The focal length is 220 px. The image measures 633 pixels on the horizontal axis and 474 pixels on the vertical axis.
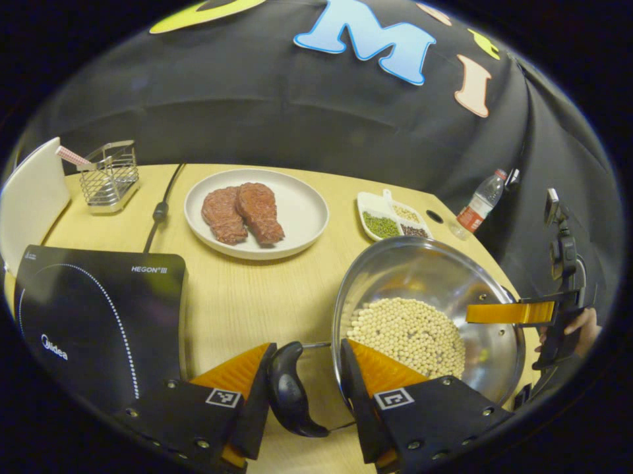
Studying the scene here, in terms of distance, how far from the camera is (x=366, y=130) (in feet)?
1.532

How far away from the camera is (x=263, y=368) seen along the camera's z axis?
0.323 feet

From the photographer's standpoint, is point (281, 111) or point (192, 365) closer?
point (192, 365)

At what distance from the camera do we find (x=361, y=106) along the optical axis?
408 millimetres

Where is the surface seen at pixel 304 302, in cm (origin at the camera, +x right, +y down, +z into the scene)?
(-1.4, 8.5, 22.8)

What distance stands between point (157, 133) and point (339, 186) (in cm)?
45.4

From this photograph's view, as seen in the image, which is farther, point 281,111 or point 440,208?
point 440,208

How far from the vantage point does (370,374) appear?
3.49 inches

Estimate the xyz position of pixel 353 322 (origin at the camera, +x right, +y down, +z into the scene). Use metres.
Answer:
(0.039, 0.101, 0.199)

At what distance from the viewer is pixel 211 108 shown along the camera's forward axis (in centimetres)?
32.1

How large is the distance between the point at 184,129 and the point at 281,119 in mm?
218

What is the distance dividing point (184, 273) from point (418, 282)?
0.272 meters

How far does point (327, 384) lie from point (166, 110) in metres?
0.582

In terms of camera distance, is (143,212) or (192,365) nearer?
(192,365)

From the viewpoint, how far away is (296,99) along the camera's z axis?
36.4cm

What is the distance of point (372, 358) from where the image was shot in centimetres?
10.8

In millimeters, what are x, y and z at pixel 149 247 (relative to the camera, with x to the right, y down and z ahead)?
(-200, 13, 194)

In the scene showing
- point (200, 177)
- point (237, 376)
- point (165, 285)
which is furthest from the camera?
point (200, 177)

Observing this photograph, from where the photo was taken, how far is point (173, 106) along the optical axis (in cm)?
27.9

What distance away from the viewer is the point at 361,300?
0.217 m

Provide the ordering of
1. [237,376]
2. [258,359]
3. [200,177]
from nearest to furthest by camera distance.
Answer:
[237,376] < [258,359] < [200,177]

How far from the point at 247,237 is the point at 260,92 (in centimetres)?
35.0

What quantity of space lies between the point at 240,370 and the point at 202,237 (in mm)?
180
